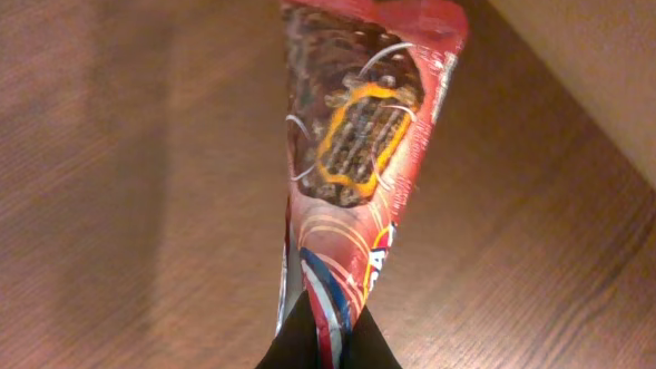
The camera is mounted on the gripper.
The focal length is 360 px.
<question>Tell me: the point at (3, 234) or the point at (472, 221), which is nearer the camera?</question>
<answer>Comparing the point at (3, 234) and the point at (472, 221), the smaller distance from the camera belongs to the point at (3, 234).</answer>
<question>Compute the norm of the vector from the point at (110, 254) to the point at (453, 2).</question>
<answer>Measured point to point, the point at (110, 254) and the point at (453, 2) are 0.297 meters apart.</answer>
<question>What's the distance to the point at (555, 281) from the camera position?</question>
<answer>The distance between the lens and the point at (555, 281) is 0.244 meters.</answer>
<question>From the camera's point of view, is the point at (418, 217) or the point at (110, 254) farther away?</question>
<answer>Given the point at (110, 254) and the point at (418, 217), the farther one from the lens is the point at (418, 217).</answer>
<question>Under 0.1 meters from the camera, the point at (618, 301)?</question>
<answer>no</answer>
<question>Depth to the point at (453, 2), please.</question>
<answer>The estimated depth of the point at (453, 2) from the camera is 0.282 meters.</answer>
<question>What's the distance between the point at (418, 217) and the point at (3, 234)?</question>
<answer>The distance separating the point at (418, 217) and the point at (3, 234) is roughly 0.235 meters.</answer>
